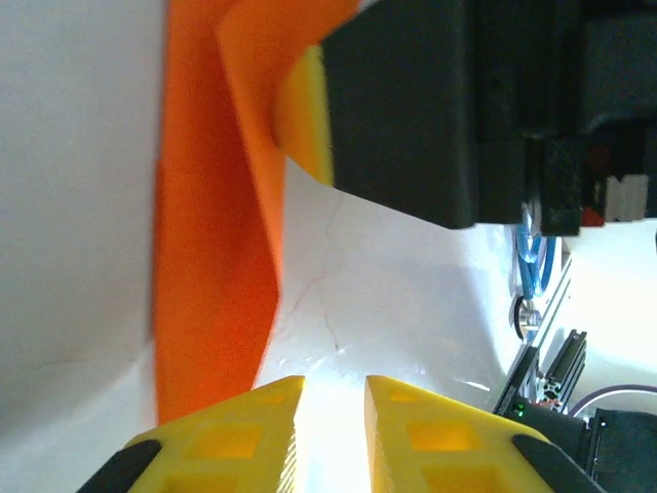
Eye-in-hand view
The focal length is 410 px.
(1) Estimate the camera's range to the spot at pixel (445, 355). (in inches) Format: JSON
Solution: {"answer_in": 10.7}
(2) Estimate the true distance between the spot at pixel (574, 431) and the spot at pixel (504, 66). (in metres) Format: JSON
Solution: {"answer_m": 0.373}
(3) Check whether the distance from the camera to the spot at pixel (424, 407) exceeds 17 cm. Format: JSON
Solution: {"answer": false}
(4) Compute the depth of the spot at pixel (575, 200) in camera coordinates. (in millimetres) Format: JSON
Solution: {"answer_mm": 92}
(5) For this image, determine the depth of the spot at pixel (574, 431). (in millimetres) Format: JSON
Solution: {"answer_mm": 347}
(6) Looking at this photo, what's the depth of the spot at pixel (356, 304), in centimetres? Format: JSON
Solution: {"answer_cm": 18.8}
